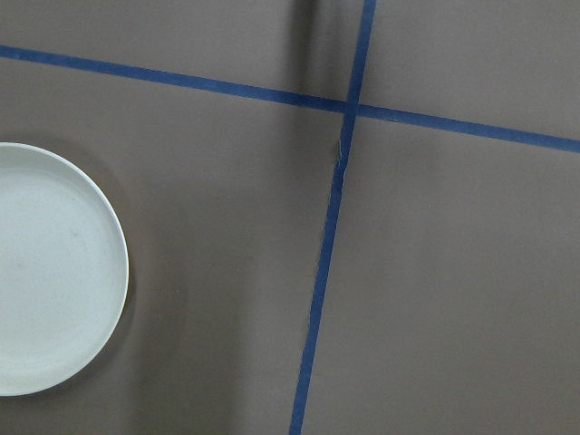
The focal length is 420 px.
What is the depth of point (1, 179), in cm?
35.1
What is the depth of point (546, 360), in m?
0.349
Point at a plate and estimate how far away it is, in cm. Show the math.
Location: (63, 246)
Endpoints: (64, 159), (64, 380)
Size in pixels = 380 - 159 = 221 px
Real size: about 18.2 cm
Depth = focal length * real size / size in pixels = 420 * 18.2 / 221 = 34.6 cm
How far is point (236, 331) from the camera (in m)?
0.354
